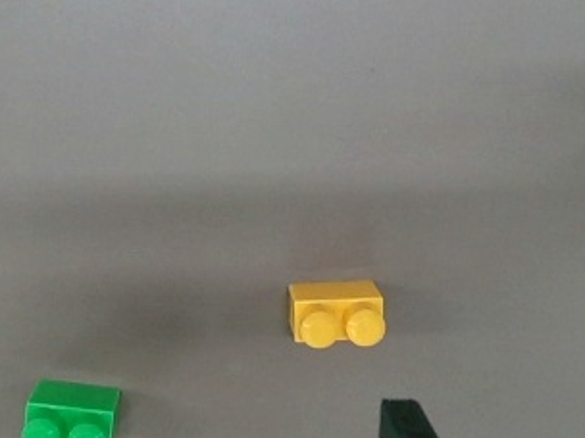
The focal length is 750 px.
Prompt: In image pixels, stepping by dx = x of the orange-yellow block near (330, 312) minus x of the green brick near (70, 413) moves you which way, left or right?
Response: Right

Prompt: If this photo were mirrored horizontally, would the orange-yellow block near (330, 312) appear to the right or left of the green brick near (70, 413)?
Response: Left

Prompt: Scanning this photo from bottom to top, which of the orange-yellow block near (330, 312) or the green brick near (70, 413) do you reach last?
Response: The orange-yellow block

